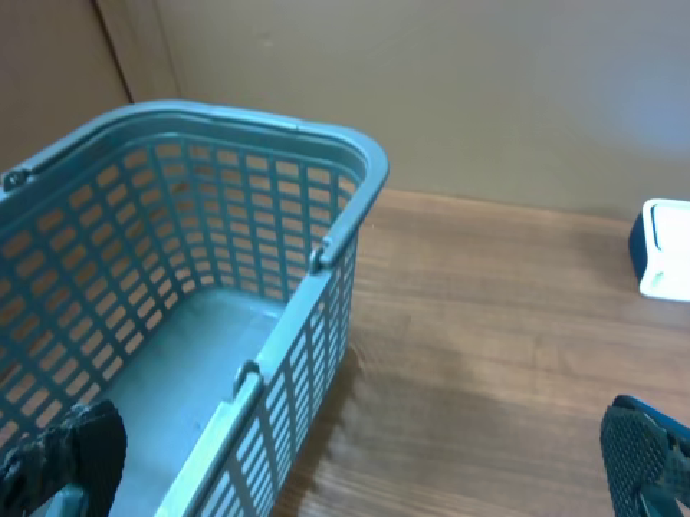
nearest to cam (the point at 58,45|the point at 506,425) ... The point at 506,425.
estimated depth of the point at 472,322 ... 24.3 inches.
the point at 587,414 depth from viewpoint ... 20.2 inches.
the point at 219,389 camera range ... 21.2 inches.
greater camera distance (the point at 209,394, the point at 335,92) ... The point at 335,92.
